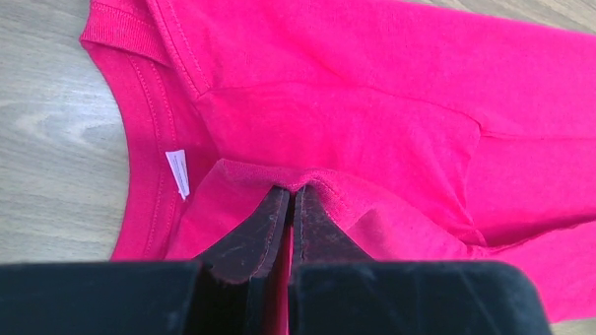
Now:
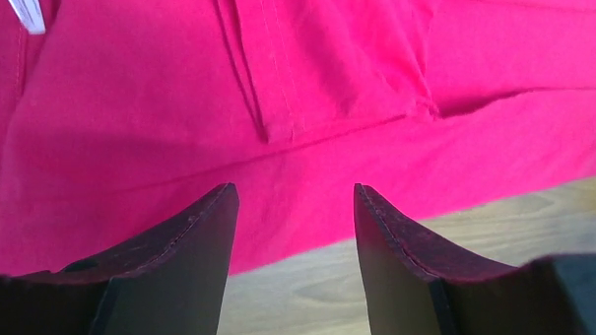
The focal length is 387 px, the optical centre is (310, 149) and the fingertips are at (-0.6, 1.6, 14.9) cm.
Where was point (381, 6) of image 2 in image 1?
[423, 154]
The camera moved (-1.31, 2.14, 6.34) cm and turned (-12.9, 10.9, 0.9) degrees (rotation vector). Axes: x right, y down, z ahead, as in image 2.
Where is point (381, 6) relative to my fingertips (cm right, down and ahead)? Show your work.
In image 1: (423, 154)
Lens distortion: small
With the camera's turn undone = (423, 154) rotated by (12.9, -10.9, -0.9) degrees = (347, 66)
Shift in y = 66 − 6 = 60 px
Pixels from centre = 66 − 149 = -83 px
Depth = (focal length × move down − pixels from centre × move ahead) ÷ shift = (387 × 2.14 − (-83) × 6.34) ÷ 60 = (828.18 − (-526.22)) ÷ 60 = 1354.4 ÷ 60 = 22.6 cm
Right of the camera = (x − centre x) × depth ÷ focal length = (381 − 310) × 22.6 ÷ 387 = 4.1 cm
Down from the camera = (y − centre y) × depth ÷ focal length = (6 − 149) × 22.6 ÷ 387 = -8.4 cm
Offset = (right, down, depth) − fingertips = (4.1, -8.4, 22.6) − (-0.6, 1.6, 14.9) = (4.7, -10.0, 7.7) cm
If I closed now, would that point be between the fingertips? no
